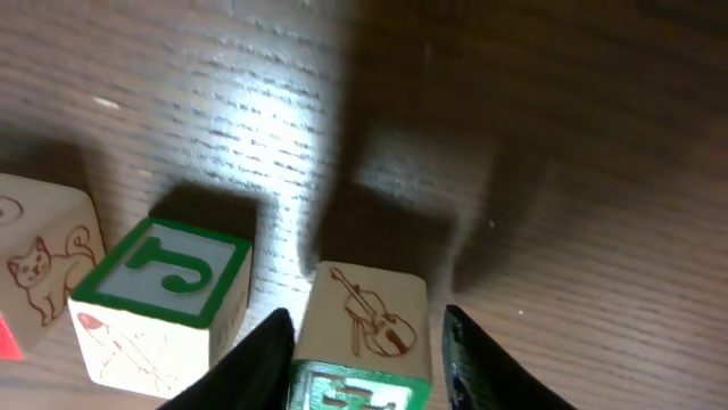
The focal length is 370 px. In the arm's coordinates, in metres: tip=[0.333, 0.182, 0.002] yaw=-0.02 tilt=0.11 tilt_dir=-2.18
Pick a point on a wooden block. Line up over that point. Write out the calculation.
Wooden block: pixel (157, 305)
Spot straight below the gripper: (363, 299)
Gap right in the picture ~ -0.042 m
Gap up in the picture ~ 0.020 m
Picture right, in the arm's axes = (cos(yaw), sin(yaw)) = (cos(-0.02), sin(-0.02)) = (1.000, -0.020)
Picture up, in the arm's axes = (-sin(yaw), cos(yaw)) = (0.020, 1.000)
Move = gap right * picture right + gap up * picture up = -0.042 * (1.000, -0.020) + 0.020 * (0.020, 1.000) = (-0.042, 0.021) m
Goal = tip + move = (0.333, 0.182) + (-0.042, 0.021) = (0.291, 0.203) m
Length of the move = sqrt((-0.042)**2 + 0.021**2) = 0.047 m
Already lined up (within 0.02 m)? 0.047 >= 0.02, so no
